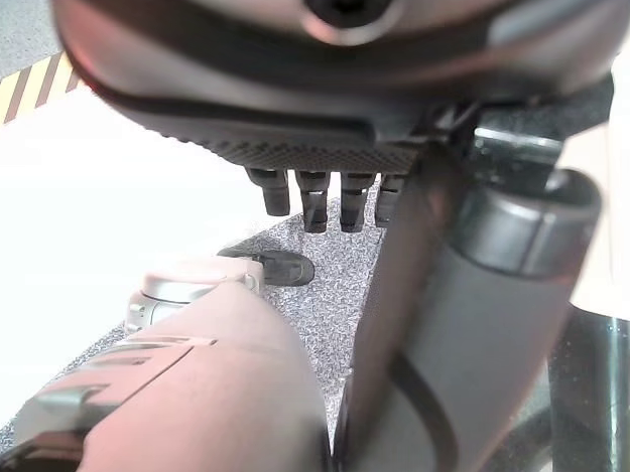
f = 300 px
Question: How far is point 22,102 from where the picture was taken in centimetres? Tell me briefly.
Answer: I'd say 59.0 centimeters.

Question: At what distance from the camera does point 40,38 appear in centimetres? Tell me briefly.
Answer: Approximately 60.6 centimeters.

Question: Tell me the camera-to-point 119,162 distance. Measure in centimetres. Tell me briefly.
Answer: It's roughly 58.1 centimeters from the lens.

